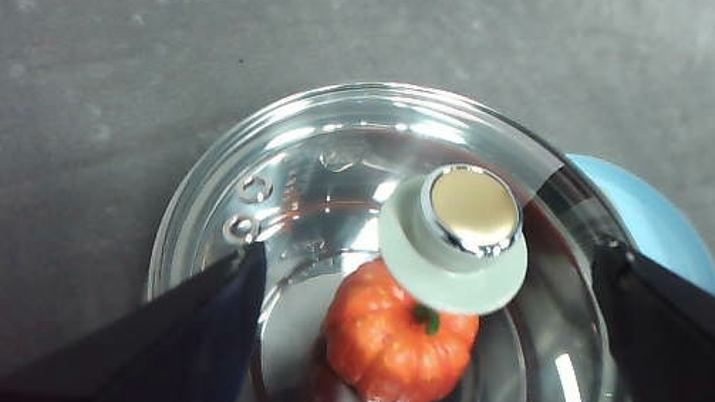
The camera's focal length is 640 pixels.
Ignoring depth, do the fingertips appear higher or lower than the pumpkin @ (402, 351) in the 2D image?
In the 2D image, the fingertips appear higher than the pumpkin @ (402, 351).
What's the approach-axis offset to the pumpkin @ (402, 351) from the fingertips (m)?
0.147 meters forward.
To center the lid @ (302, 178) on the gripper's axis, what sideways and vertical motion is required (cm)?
The gripper should go 7.4 centimeters to the left and 8.4 centimeters down.
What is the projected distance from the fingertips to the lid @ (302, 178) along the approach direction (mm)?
Approx. 222 millimeters.
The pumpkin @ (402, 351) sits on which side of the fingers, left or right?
I'd say left.
